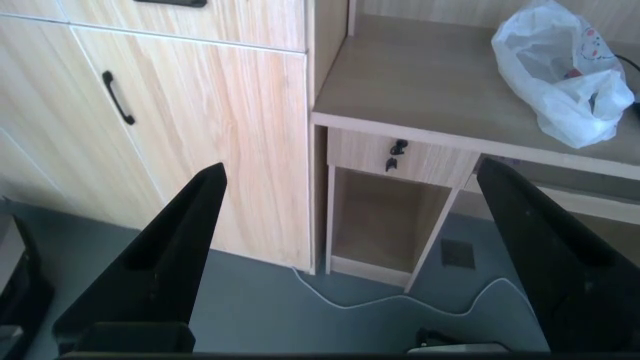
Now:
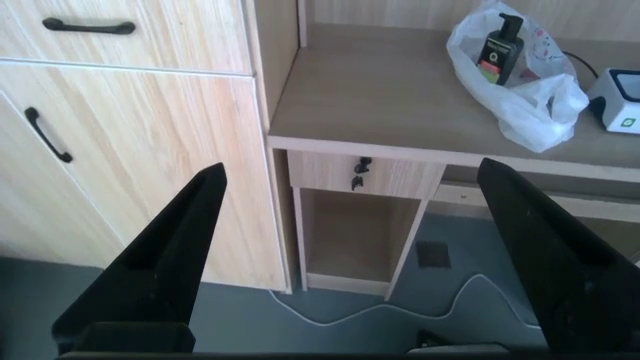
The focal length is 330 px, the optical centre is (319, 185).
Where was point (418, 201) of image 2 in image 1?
[449, 189]
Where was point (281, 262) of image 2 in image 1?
[309, 240]
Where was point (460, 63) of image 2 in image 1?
[504, 58]
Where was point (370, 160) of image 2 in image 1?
[406, 143]
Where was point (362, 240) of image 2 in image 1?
[388, 230]
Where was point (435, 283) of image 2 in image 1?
[457, 281]
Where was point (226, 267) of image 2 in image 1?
[257, 241]
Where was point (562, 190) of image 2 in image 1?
[597, 190]
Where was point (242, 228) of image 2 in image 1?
[277, 202]
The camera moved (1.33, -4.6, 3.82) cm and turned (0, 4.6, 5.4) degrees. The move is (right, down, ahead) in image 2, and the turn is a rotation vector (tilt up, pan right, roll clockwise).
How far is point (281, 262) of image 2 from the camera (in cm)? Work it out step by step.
Match in image 1: (309, 240)
Lens distortion: small
With the camera's turn undone = (309, 240) rotated by (0, -4.6, -5.4) degrees = (288, 242)
Shift in y = 242 - 262 = -20 px
Pixels from centre = 242 - 185 = 57 px
Depth = (focal length × move down - pixels from centre × move ahead) / shift = (330 × (-4.6) - 57 × 3.82) / (-20) = (-1518 - 217.74) / (-20) = -1735.74 / (-20) = 86.8 cm
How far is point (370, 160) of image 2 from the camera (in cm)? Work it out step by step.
Match in image 1: (406, 143)
Lens distortion: small
With the camera's turn undone = (406, 143) rotated by (0, -4.6, -5.4) degrees = (374, 137)
Shift in y = 137 - 160 = -23 px
Pixels from centre = 137 - 185 = -48 px
Depth = (focal length × move down - pixels from centre × move ahead) / shift = (330 × (-4.6) - (-48) × 3.82) / (-23) = (-1518 - (-183.36)) / (-23) = -1334.64 / (-23) = 58.0 cm
